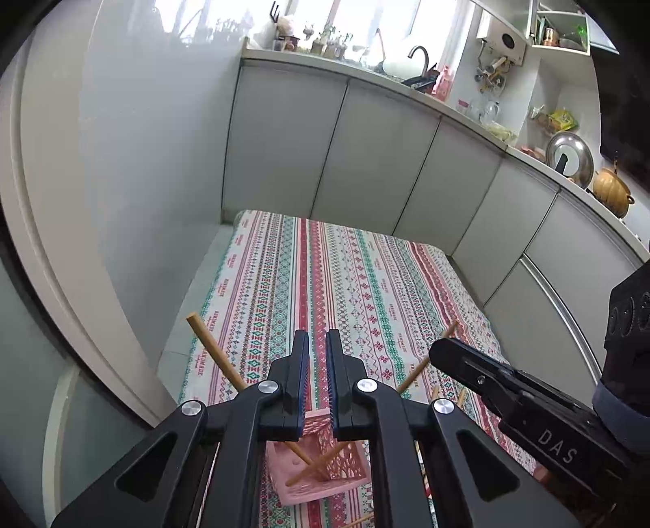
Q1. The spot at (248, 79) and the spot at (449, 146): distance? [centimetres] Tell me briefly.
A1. That's roughly 85 cm.

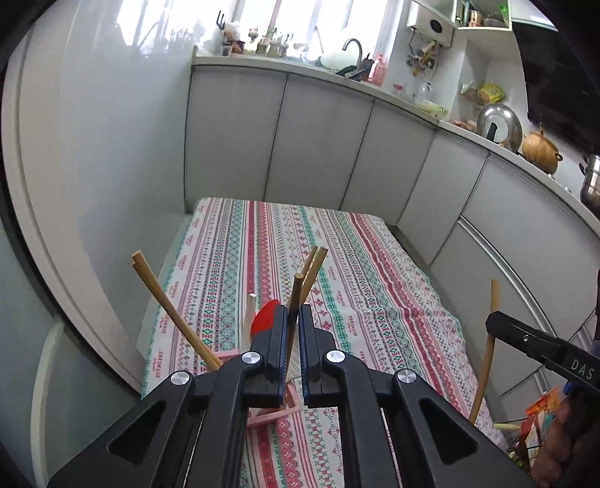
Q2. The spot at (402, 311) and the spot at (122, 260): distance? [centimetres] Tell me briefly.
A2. That's roughly 69 cm.

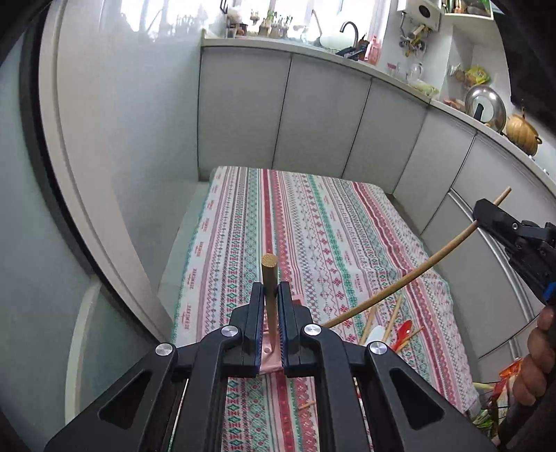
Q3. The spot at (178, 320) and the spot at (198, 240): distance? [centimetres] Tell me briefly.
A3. That's roughly 18 cm.

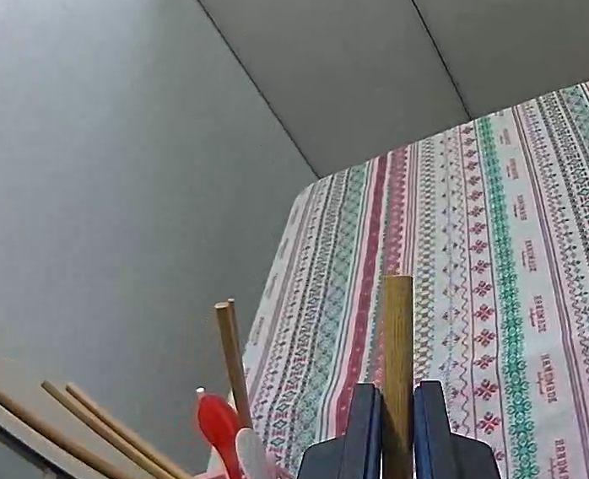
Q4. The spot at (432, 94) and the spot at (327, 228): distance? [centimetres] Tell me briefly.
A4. That's roughly 56 cm.

